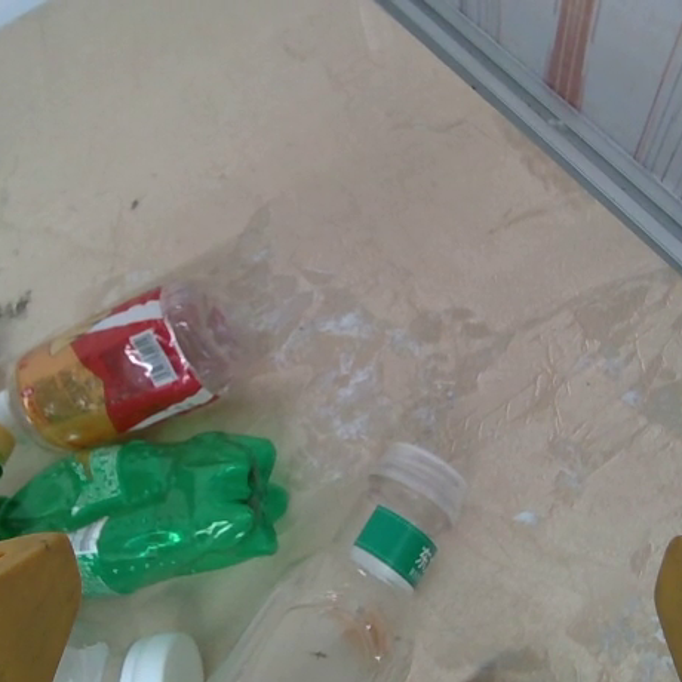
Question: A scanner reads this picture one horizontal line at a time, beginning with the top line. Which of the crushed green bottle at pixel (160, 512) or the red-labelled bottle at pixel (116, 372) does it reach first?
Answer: The red-labelled bottle

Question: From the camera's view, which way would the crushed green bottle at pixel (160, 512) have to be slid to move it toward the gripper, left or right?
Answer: Right

